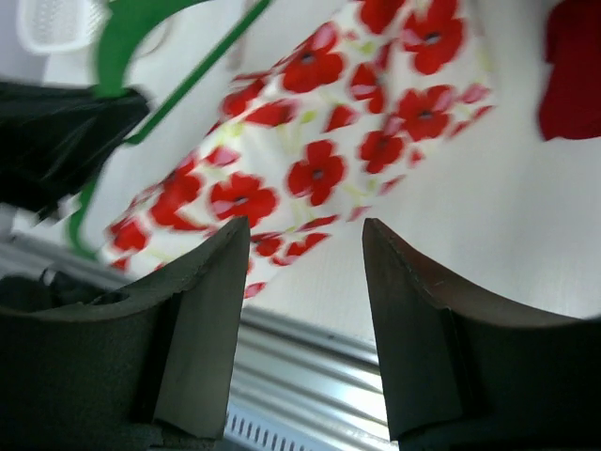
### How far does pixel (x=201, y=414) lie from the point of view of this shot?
9.0 centimeters.

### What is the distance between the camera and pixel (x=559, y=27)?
34.8 centimeters.

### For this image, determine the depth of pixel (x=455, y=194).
38.3 centimeters.

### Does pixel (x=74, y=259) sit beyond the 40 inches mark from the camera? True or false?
False.

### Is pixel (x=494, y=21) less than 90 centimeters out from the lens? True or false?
True.

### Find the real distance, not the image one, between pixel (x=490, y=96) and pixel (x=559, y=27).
8.2 centimeters.

